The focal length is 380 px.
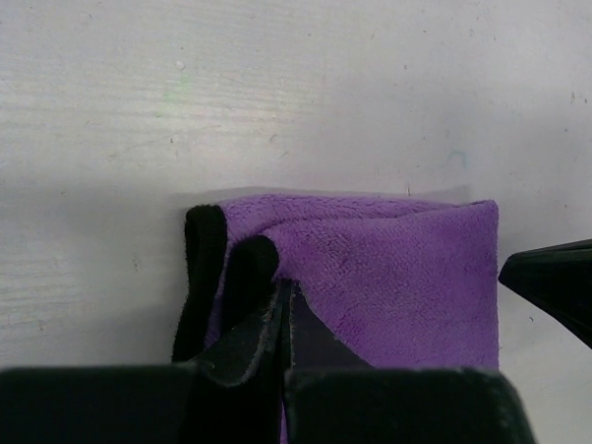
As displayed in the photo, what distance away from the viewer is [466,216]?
6.83 inches

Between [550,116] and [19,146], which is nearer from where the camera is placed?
[19,146]

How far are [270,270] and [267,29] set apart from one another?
0.09m

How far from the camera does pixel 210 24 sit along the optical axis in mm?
135

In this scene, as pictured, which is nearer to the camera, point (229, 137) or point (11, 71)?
point (11, 71)

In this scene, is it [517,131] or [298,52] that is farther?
[517,131]

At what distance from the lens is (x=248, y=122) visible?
0.14 metres

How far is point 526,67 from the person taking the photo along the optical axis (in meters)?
0.21

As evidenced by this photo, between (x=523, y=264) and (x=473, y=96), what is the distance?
89 millimetres

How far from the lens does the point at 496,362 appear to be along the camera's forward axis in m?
0.20

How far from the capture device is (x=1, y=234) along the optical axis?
0.12m

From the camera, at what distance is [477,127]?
198 millimetres

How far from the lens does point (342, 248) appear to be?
0.493ft

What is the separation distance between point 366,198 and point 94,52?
11.4 cm

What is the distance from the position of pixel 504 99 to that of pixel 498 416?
0.710 feet

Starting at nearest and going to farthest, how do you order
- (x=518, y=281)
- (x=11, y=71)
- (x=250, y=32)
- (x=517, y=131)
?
(x=11, y=71) → (x=250, y=32) → (x=518, y=281) → (x=517, y=131)

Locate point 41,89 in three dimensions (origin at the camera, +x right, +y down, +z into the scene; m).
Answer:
(-0.076, -0.040, 0.116)

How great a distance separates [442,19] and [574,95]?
0.391ft

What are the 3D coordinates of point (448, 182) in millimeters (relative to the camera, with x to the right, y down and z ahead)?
(78, -20, 193)

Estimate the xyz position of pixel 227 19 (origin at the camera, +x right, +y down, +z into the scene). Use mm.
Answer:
(-24, -72, 137)

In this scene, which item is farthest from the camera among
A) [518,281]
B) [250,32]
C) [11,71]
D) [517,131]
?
[517,131]

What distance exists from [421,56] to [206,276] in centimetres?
13.8

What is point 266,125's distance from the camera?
0.485 ft
